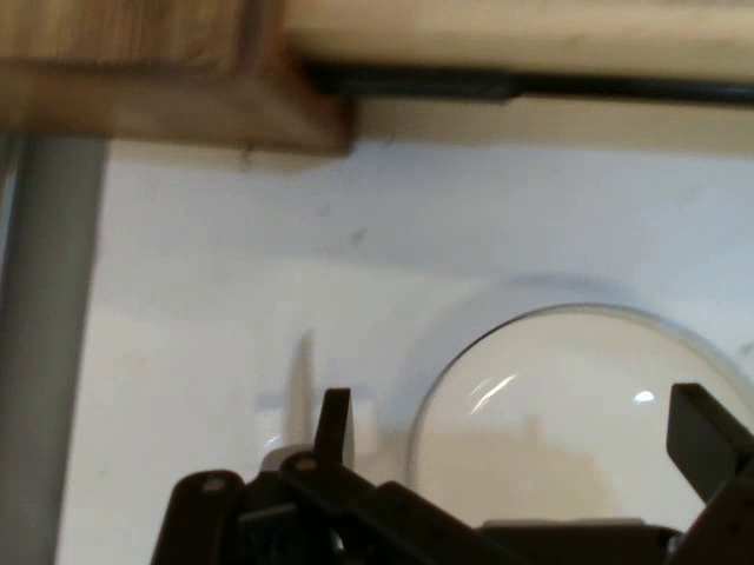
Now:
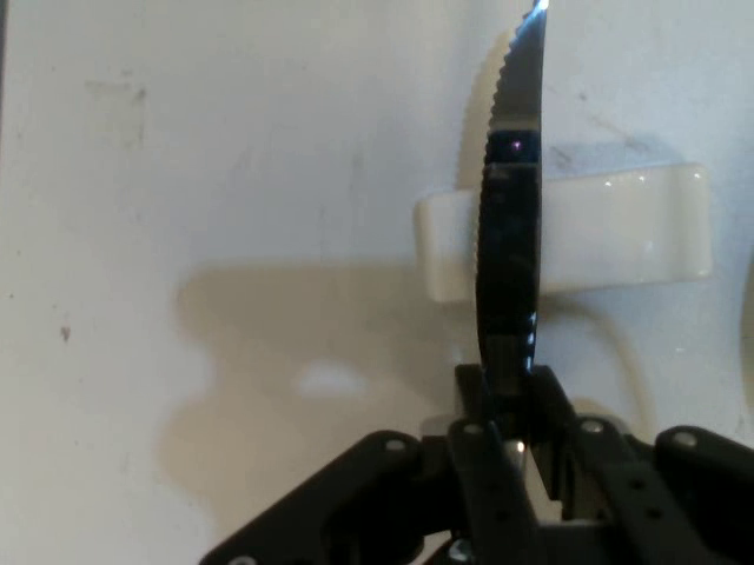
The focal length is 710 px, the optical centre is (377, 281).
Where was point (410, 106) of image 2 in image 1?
[244, 378]
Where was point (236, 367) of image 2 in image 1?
[159, 508]
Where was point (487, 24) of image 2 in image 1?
[278, 341]
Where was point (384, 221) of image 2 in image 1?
[231, 434]
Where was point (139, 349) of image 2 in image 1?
[116, 497]
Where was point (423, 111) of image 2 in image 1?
[250, 380]
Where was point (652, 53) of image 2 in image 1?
[349, 356]
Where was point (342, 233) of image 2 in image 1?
[212, 439]
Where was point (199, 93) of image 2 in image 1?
[152, 371]
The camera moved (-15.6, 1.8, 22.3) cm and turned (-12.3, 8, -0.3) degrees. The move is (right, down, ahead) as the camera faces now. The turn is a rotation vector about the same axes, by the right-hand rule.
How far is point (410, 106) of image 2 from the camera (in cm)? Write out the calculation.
Match in image 1: (244, 378)
Lens distortion: small
Corrected for the turn = (244, 378) rotated by (12.3, -8, 0.3) degrees = (139, 224)
Parallax in x = 139 − 410 = -271 px
Pixels from centre = 139 − 377 = -238 px
Depth = (focal length × move right − pixels from centre × move ahead) / parallax = (710 × (-15.6) − (-238) × 22.3) / (-271) = (-11076 − (-5307.4)) / (-271) = -5768.6 / (-271) = 21.3 cm
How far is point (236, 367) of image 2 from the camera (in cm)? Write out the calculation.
Match in image 1: (159, 508)
Lens distortion: small
Corrected for the turn = (159, 508) rotated by (12.3, -8, 0.3) degrees = (57, 354)
Parallax in x = 57 − 236 = -179 px
Pixels from centre = 57 − 377 = -320 px
Depth = (focal length × move right − pixels from centre × move ahead) / parallax = (710 × (-15.6) − (-320) × 22.3) / (-179) = (-11076 − (-7136)) / (-179) = -3940 / (-179) = 22.0 cm
